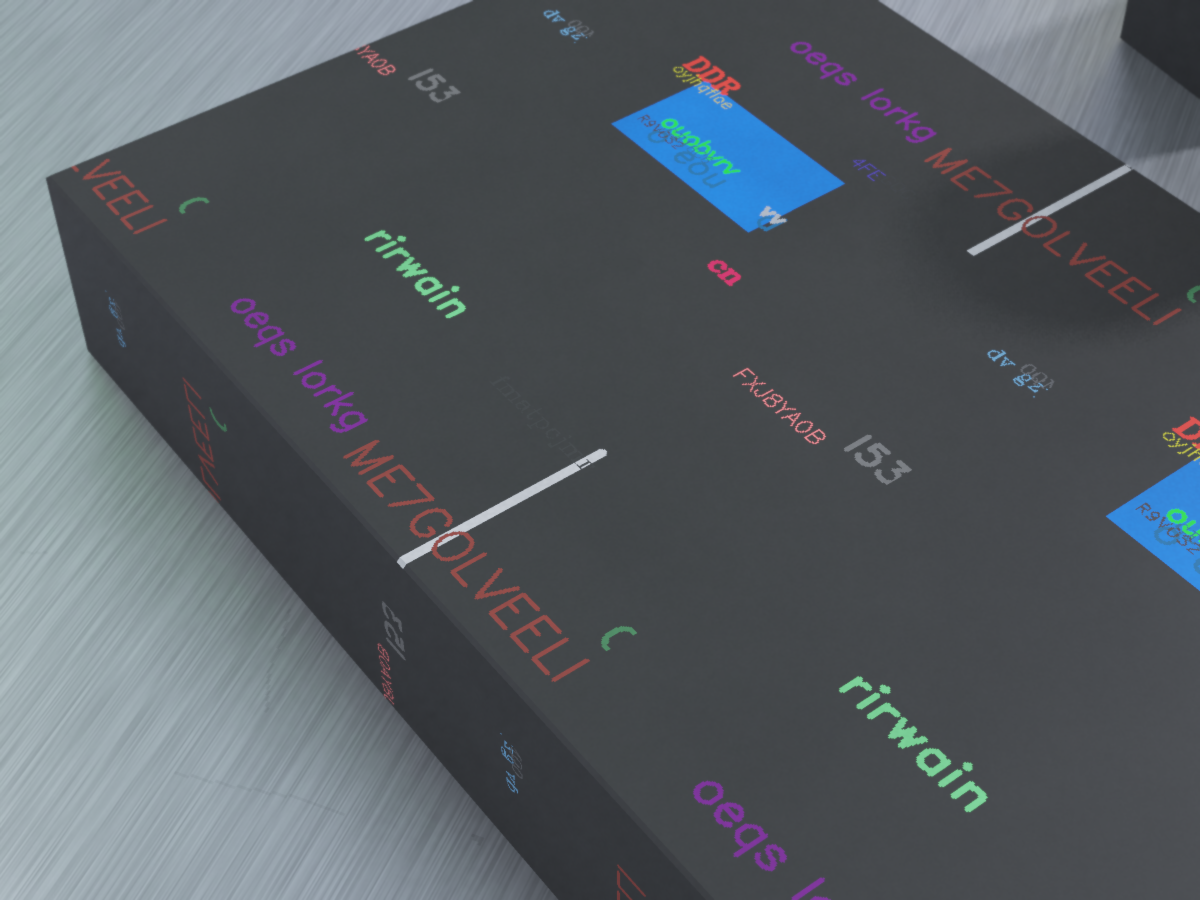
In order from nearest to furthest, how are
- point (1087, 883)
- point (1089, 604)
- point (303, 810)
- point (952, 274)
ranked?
point (1087, 883), point (1089, 604), point (303, 810), point (952, 274)

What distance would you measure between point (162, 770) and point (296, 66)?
24.2 cm

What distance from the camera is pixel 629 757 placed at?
0.35 meters

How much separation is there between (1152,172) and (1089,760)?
244mm

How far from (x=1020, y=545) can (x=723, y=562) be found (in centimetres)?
5.5

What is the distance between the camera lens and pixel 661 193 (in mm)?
460

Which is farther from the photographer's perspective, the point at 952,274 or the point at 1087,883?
the point at 952,274

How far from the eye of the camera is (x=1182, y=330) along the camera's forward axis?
42.8cm

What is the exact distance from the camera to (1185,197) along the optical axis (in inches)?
21.42

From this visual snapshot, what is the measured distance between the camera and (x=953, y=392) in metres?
0.41

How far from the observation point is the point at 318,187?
461mm

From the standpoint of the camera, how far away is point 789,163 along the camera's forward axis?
1.532ft

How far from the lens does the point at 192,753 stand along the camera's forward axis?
0.42 meters

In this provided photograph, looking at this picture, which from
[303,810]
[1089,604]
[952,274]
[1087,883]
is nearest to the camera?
[1087,883]

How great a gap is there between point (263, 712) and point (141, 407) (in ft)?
0.31

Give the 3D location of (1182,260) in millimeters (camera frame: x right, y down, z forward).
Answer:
(124, -40, 443)

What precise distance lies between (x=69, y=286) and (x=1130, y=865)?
30.5 centimetres

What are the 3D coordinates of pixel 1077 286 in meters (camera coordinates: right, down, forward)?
(0.100, -0.034, 0.437)

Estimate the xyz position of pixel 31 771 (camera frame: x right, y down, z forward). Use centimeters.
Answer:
(-11.4, 6.4, 41.7)

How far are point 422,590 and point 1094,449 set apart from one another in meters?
0.13

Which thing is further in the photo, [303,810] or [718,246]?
[718,246]

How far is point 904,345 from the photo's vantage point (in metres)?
0.42
